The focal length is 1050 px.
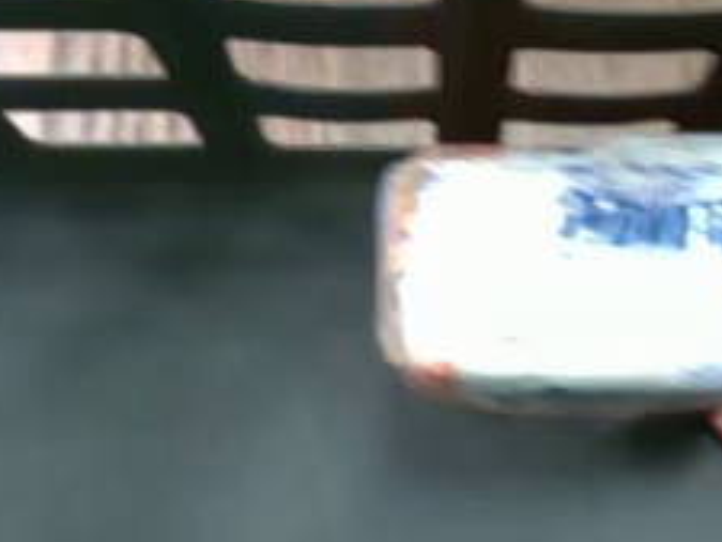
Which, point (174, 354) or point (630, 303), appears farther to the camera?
point (174, 354)

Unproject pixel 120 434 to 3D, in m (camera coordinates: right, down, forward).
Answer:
(-0.040, 0.028, 0.185)

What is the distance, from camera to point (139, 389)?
0.610 ft

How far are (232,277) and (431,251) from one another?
8.1 centimetres

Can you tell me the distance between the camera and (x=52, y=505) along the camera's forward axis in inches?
7.26

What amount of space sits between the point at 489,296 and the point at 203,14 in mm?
50

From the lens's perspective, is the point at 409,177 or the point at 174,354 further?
the point at 174,354

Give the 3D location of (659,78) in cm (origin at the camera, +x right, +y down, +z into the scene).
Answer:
(4.1, -2.6, 13.9)

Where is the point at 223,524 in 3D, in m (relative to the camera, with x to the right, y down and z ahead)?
(-0.023, 0.043, 0.181)

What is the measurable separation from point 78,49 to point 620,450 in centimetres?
10.5

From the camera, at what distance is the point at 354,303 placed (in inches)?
7.26

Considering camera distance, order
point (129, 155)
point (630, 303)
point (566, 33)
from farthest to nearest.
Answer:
point (129, 155) → point (566, 33) → point (630, 303)

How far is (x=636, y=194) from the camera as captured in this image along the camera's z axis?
0.108m

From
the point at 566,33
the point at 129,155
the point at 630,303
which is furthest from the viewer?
the point at 129,155

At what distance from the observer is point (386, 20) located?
128mm

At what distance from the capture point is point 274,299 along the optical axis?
18.6 centimetres

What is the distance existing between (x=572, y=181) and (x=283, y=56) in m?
0.048

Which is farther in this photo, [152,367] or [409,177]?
[152,367]

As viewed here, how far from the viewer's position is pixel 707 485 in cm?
17.3

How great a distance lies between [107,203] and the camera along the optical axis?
0.623 ft

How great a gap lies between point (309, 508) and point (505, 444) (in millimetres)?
35

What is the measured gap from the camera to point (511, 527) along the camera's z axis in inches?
6.90
